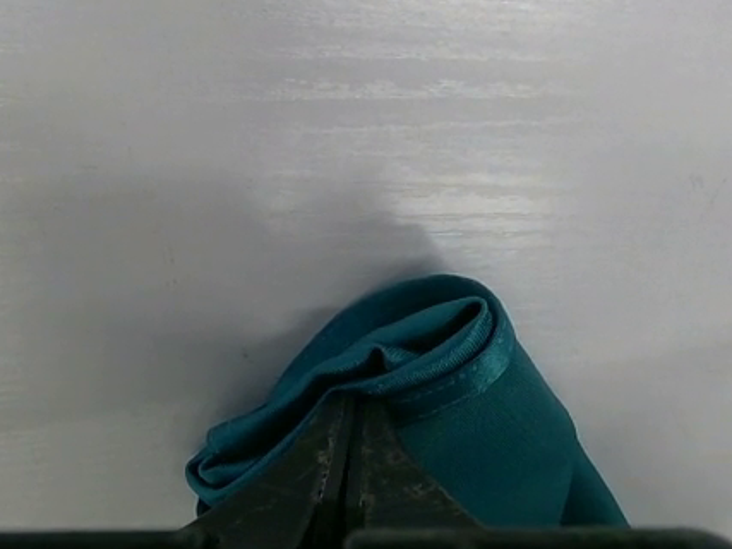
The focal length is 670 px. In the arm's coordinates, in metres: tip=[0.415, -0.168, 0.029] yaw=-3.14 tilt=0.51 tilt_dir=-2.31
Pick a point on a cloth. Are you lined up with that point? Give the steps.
Cloth: at (429, 343)
Spot straight below the gripper: (336, 374)
Error right in the picture ≈ 0.018 m
Error up in the picture ≈ 0.011 m
Picture right, in the arm's axes = (cos(yaw), sin(yaw)) = (cos(-3.14), sin(-3.14)) = (-1.000, -0.002)
Picture up, in the arm's axes = (-sin(yaw), cos(yaw)) = (0.002, -1.000)
Move = error right * picture right + error up * picture up = 0.018 * (-1.000, -0.002) + 0.011 * (0.002, -1.000) = (-0.018, -0.011) m
Target = tip + move = (0.415, -0.168) + (-0.018, -0.011) = (0.397, -0.179) m
Length of the move = sqrt((-0.018)^2 + (-0.011)^2) = 0.021 m
Lined up (within 0.02 m)? 0.021 >= 0.02, so no
